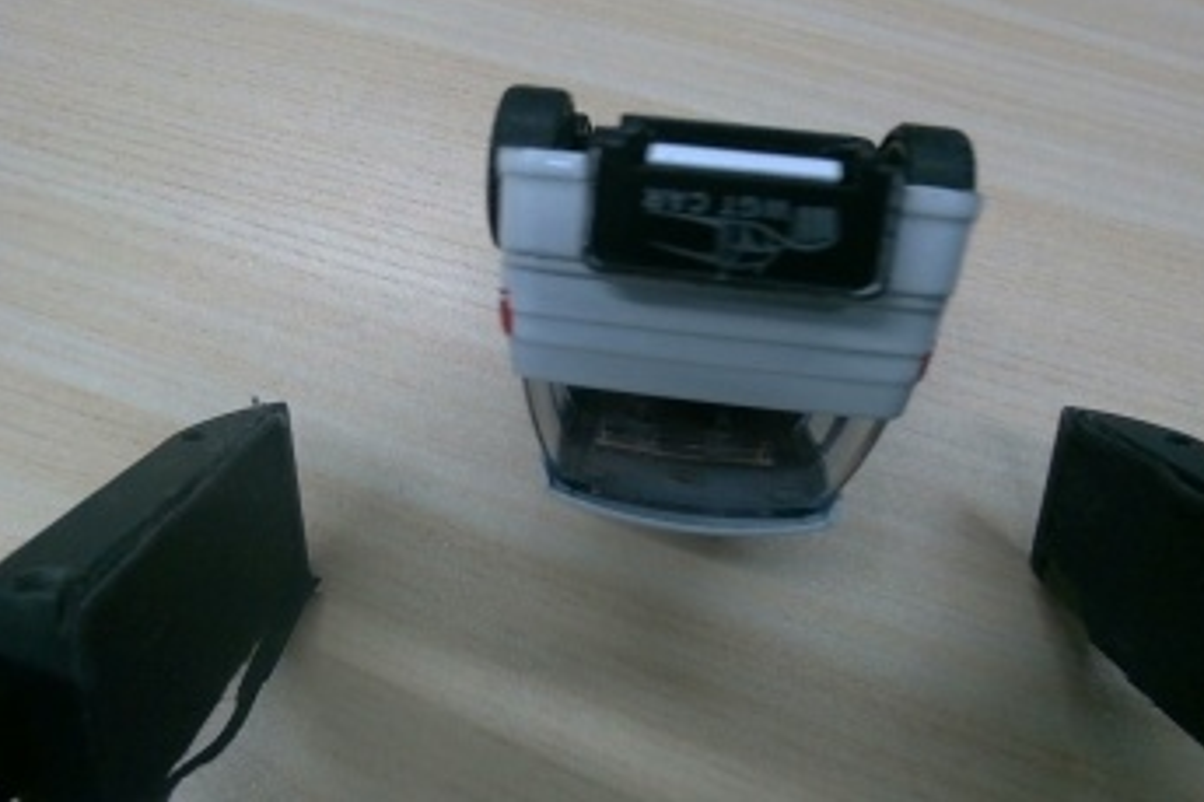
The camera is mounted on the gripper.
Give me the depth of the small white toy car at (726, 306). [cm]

approximately 5.9 centimeters

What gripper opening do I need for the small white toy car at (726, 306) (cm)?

approximately 3.5 centimeters

